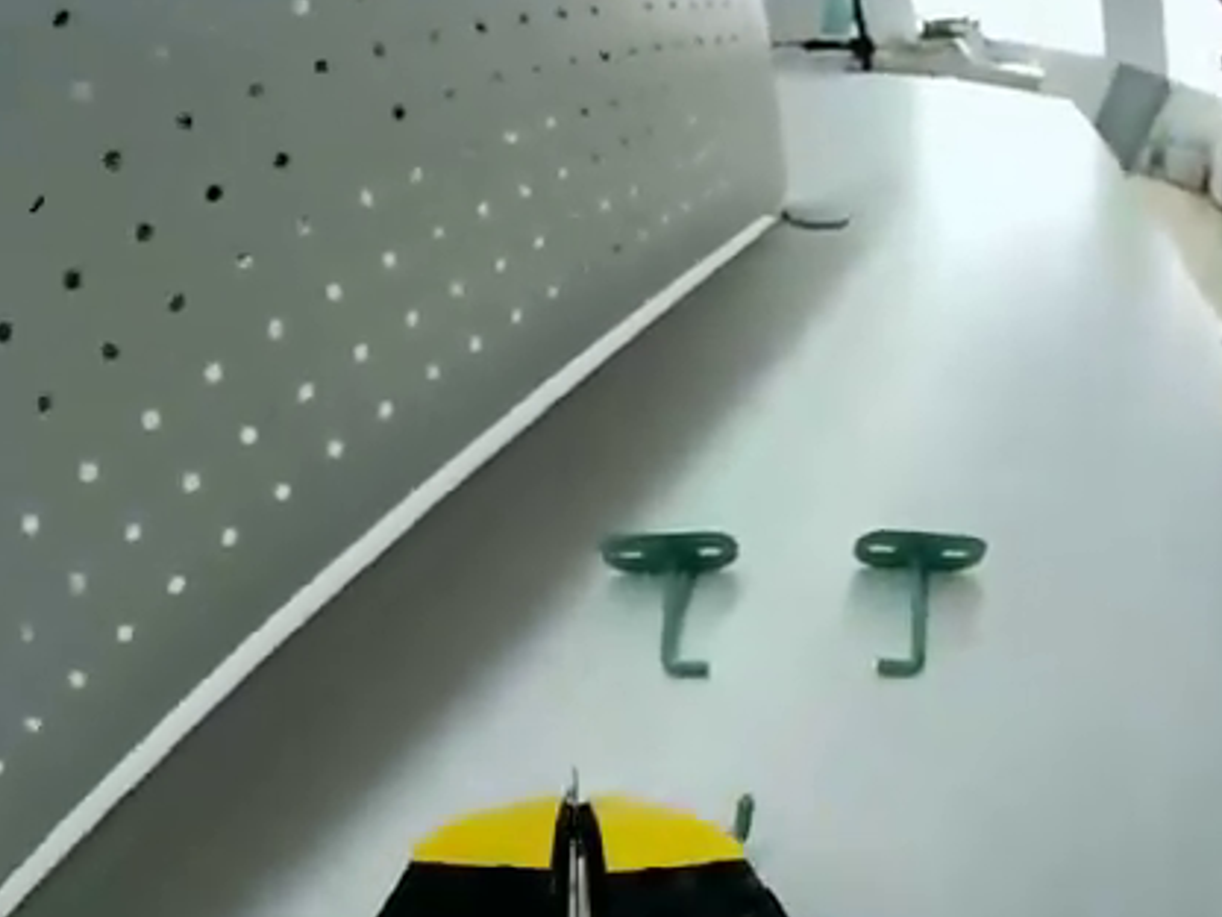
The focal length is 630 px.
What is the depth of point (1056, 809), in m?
0.113
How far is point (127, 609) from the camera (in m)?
0.170
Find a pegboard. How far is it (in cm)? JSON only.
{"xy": [154, 160], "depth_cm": 13.2}
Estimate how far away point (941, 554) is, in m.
0.171
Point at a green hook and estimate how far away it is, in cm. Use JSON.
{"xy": [677, 556], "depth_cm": 19.8}
